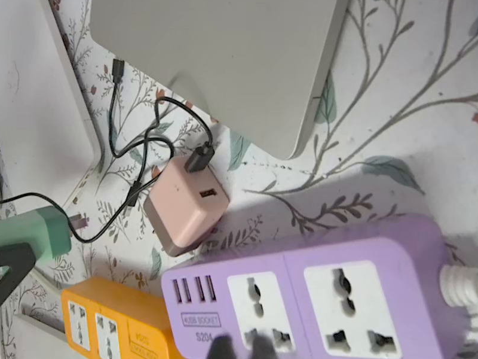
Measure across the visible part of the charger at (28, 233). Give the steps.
Real size ≈ 3.4 cm
Edges: (23, 213), (37, 264)
Size in pixels = √((37 − 23)² + (264 − 213)²) = 53 px
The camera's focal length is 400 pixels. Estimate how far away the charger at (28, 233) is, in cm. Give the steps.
Depth = focal length × real size ÷ size in pixels = 400 × 3.4 ÷ 53 = 25.7 cm
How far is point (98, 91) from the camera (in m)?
0.342
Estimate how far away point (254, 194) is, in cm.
22.9
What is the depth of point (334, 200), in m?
0.193
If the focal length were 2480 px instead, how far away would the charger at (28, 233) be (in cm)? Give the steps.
Depth = focal length × real size ÷ size in pixels = 2480 × 3.4 ÷ 53 = 159.1 cm
